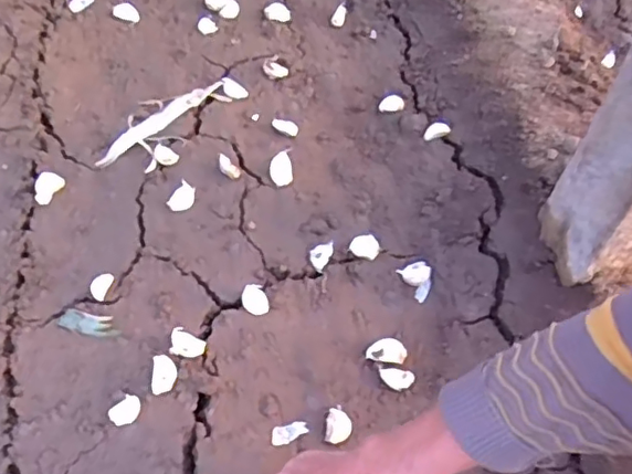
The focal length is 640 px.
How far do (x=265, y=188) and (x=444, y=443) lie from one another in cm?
41.7

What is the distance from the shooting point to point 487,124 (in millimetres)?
806

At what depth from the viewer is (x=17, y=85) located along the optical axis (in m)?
0.844

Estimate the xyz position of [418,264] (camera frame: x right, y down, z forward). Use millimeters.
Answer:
(116, 32, 740)

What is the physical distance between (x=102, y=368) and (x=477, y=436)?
1.234 ft

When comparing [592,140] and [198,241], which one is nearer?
[592,140]

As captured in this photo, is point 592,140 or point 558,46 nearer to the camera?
point 592,140

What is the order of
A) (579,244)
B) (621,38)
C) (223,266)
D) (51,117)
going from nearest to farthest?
(579,244)
(223,266)
(51,117)
(621,38)

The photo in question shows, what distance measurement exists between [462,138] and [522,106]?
0.257ft

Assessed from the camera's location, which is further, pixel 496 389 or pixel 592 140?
pixel 592 140

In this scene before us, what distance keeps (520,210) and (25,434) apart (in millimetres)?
566

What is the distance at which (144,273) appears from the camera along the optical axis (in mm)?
685

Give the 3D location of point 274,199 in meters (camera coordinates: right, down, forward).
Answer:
(-0.050, -0.044, 0.766)

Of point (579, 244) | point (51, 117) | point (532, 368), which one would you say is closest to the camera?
point (532, 368)

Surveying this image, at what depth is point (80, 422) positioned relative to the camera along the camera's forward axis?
0.599 metres

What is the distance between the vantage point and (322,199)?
0.775m

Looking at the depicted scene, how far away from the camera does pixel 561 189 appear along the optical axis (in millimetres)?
653

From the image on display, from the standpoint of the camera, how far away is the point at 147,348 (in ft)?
2.097

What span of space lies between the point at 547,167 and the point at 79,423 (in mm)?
568

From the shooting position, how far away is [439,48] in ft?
2.991

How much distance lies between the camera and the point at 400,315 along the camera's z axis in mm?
704

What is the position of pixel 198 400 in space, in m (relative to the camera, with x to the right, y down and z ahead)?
(-0.114, 0.159, 0.613)

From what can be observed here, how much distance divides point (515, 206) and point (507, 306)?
119 mm
